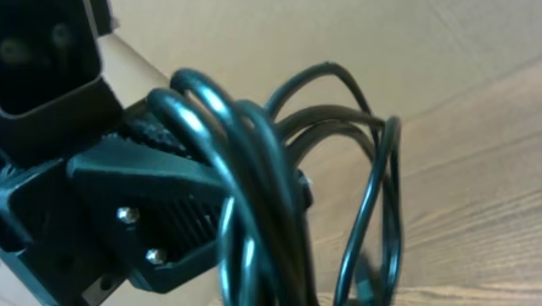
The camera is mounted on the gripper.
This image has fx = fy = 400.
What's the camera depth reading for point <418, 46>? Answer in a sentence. Its depth is about 66.4 centimetres.
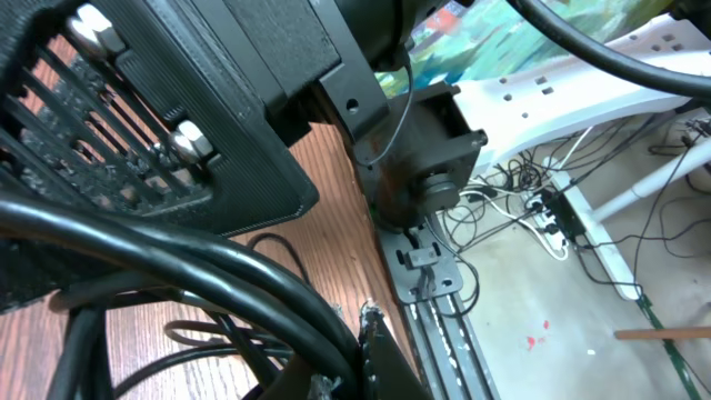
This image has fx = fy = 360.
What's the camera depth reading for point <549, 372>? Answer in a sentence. Its depth is about 119.1 centimetres.
